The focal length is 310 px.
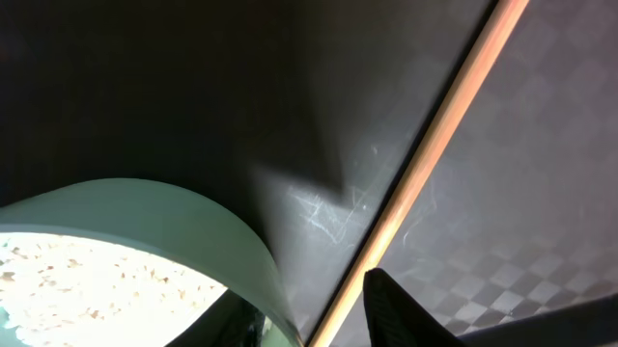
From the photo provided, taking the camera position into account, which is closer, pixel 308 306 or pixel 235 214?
pixel 235 214

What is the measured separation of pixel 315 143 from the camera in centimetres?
10.6

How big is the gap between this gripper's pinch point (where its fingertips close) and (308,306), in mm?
49

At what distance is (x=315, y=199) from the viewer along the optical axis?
4.53 inches

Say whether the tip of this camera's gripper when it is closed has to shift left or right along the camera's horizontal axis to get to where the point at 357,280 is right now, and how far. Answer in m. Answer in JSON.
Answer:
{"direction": "right", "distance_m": 0.020}

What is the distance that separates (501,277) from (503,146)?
0.213ft

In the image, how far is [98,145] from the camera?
10.1cm

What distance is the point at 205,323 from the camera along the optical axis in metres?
0.06

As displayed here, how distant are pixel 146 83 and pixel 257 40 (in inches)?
1.42

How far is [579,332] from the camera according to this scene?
0.15 metres

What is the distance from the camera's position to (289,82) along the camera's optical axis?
0.319ft

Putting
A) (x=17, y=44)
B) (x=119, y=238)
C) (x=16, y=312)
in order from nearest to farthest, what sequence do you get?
(x=119, y=238)
(x=17, y=44)
(x=16, y=312)

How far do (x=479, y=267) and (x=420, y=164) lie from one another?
64 millimetres

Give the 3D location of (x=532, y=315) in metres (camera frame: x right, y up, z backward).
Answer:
(0.109, -0.070, -0.153)

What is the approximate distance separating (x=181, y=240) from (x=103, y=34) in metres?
0.06

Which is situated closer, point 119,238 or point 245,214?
point 119,238

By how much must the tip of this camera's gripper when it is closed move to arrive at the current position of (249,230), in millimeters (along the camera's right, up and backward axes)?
(-21, 13, -19)

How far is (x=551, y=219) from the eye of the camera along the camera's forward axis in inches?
5.05

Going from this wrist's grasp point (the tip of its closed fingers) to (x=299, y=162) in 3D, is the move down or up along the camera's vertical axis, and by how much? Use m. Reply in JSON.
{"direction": "up", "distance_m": 0.038}

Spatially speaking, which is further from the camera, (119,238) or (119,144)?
(119,144)

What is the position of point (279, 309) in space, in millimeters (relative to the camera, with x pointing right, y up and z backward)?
(-8, -35, -80)

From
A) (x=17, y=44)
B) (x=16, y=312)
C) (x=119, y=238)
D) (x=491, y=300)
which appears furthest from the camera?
(x=491, y=300)

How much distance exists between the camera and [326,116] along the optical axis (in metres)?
0.10

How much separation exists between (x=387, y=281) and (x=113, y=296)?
10.2cm

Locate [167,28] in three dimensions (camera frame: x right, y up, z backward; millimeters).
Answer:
(-41, 41, -88)

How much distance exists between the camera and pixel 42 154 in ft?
0.33

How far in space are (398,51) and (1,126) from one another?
12.4cm
